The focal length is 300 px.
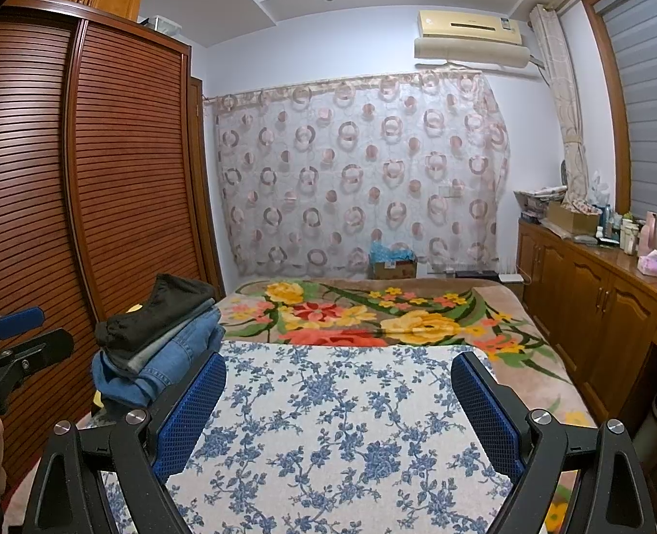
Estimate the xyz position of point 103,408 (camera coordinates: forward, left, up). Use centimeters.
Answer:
(39.6, 41.9, -25.6)

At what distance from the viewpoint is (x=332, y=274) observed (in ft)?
7.693

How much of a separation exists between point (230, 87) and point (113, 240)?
1834mm

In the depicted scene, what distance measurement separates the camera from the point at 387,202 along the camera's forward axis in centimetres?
210.7

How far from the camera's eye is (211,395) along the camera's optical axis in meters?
0.105

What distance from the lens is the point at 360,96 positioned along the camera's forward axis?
1.917 m

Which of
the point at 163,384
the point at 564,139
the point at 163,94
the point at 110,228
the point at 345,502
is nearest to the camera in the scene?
the point at 345,502

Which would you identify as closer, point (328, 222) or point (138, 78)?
point (138, 78)

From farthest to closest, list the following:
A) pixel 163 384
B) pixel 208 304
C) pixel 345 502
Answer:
pixel 208 304 → pixel 163 384 → pixel 345 502

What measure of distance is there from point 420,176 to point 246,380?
1894mm

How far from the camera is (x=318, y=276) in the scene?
2373 millimetres

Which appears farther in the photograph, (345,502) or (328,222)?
(328,222)

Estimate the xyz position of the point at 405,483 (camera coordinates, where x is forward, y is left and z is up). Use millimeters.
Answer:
(273, -86, -248)

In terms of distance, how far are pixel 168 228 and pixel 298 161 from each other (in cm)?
120.9

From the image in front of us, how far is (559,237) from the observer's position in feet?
4.467

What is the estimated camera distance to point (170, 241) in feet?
4.091

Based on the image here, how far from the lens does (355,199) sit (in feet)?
7.064

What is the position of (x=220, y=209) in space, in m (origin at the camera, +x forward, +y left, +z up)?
(2.404, 0.909, 0.485)

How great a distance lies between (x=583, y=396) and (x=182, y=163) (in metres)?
2.291

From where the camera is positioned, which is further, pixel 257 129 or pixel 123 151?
pixel 257 129

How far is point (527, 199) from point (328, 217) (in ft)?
4.904

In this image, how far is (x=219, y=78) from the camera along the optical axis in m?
2.101

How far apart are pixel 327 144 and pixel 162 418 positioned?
86.86 inches
